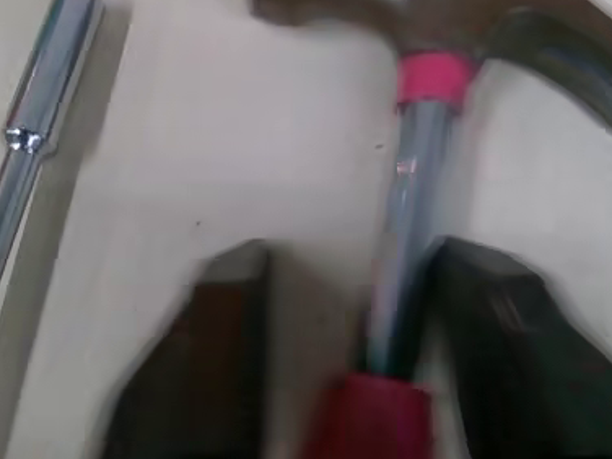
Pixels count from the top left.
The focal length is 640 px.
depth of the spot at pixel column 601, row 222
Around 4.0 in.
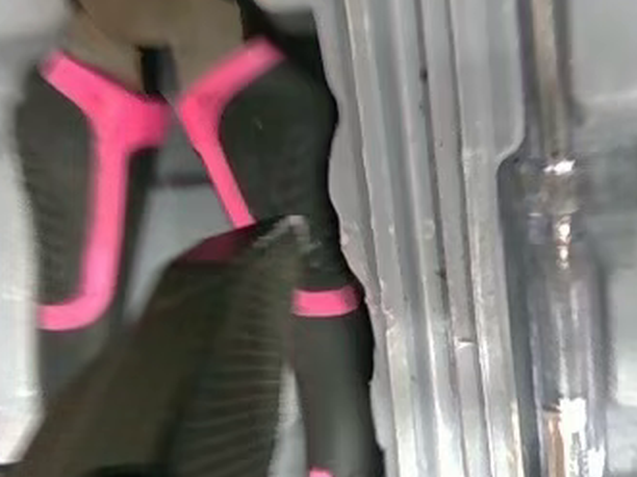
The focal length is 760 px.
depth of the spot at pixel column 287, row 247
Around 4.2 in.
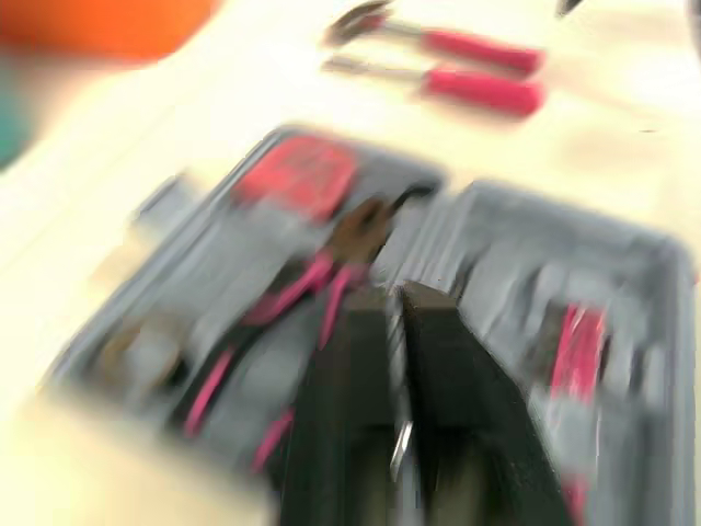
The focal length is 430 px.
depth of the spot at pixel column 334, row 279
Around 8.2 in.
